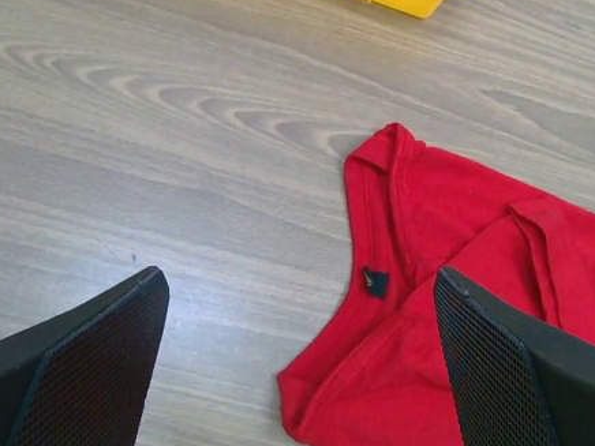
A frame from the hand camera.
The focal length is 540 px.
Query: Report the depth value at point (269, 393).
Result: 305mm
Query: Report the depth value at point (90, 201).
Result: 316mm
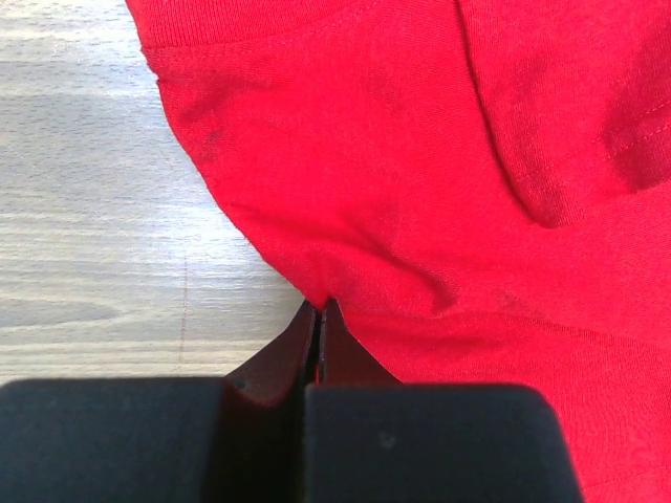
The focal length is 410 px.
Query: Report the depth value at point (597, 308).
Result: 154mm
Query: Report the depth value at point (486, 19).
Result: 119mm
